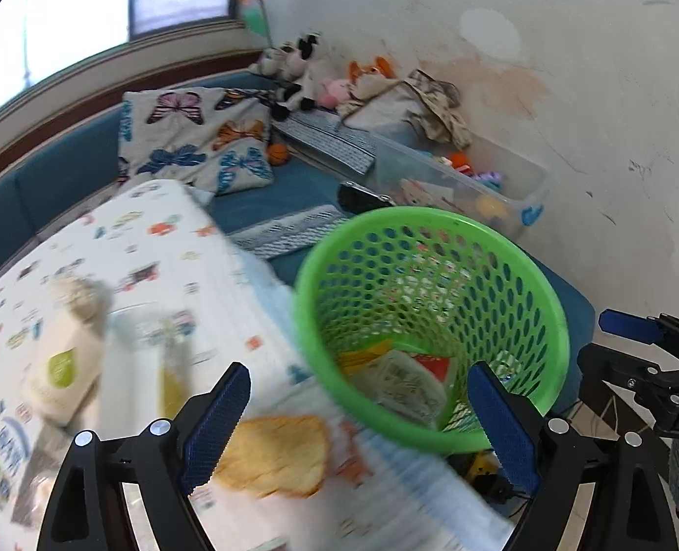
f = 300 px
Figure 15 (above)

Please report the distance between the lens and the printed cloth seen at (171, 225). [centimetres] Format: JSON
{"answer_cm": 33}
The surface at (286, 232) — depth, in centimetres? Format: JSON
{"answer_cm": 80}
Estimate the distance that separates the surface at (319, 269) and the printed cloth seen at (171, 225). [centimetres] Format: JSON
{"answer_cm": 20}
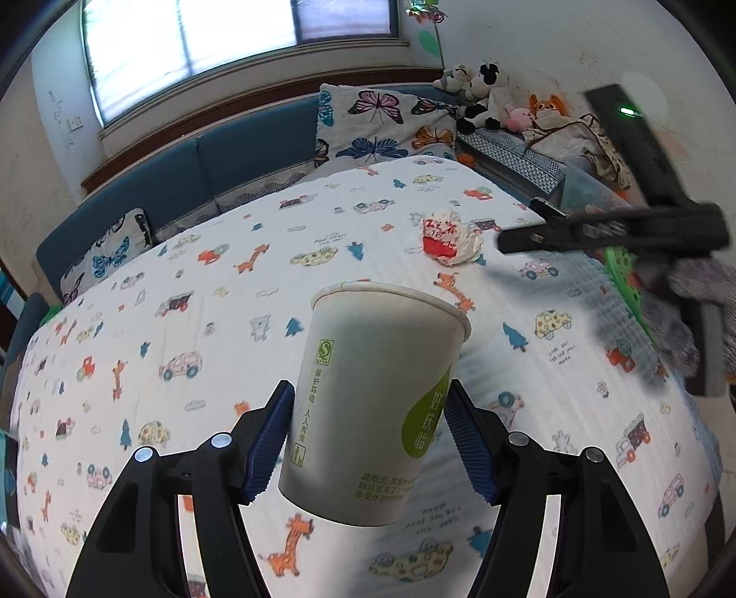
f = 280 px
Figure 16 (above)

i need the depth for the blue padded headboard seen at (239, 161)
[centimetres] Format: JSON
{"answer_cm": 90}
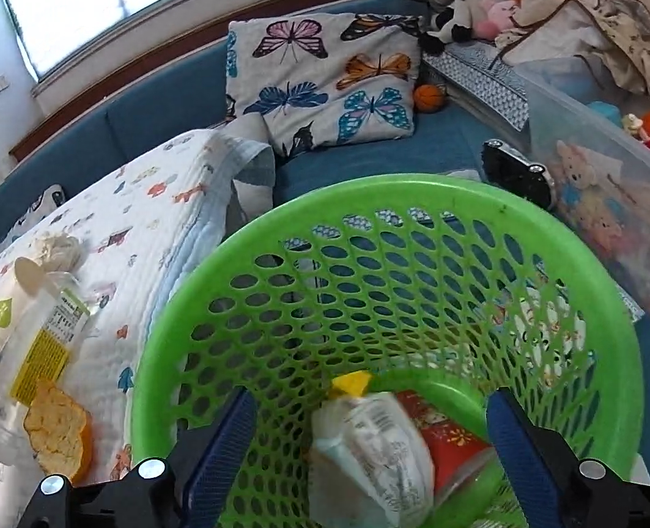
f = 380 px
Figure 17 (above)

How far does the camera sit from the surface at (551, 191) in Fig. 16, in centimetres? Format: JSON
{"answer_cm": 74}
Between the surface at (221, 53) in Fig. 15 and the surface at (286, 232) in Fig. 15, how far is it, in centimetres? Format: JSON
{"answer_cm": 145}
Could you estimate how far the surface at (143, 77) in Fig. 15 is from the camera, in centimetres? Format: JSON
{"answer_cm": 91}
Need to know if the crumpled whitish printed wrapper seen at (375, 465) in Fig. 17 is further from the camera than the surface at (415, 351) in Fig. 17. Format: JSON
{"answer": false}
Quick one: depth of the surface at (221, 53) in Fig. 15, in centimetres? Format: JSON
{"answer_cm": 134}
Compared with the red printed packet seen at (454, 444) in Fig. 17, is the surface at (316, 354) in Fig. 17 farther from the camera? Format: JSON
{"answer": true}
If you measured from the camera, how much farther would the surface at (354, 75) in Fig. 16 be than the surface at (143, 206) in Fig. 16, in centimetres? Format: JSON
{"answer_cm": 20}
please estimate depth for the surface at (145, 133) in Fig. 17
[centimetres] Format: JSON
{"answer_cm": 116}
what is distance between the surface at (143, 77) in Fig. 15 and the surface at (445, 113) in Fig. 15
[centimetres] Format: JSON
{"answer_cm": 127}
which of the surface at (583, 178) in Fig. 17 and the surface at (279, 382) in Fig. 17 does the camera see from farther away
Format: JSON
{"answer": "surface at (583, 178) in Fig. 17"}
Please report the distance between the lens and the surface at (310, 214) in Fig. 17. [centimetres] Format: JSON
{"answer_cm": 26}
